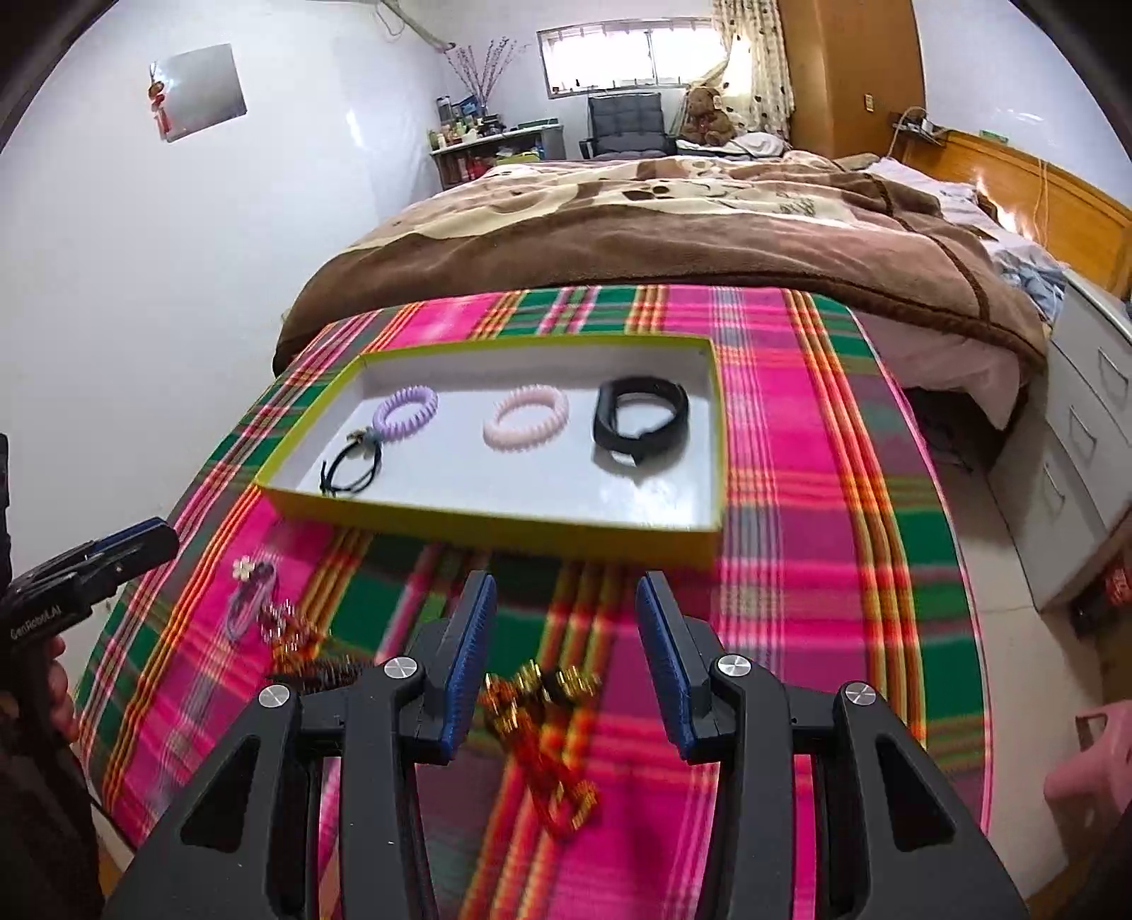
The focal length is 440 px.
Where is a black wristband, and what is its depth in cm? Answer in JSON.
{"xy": [646, 445], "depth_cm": 22.6}
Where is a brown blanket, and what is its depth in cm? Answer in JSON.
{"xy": [792, 221], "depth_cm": 70.4}
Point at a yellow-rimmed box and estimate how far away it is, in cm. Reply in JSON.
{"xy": [567, 499], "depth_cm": 22.8}
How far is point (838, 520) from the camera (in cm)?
18.9
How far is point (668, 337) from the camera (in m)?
0.267
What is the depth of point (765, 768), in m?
0.051
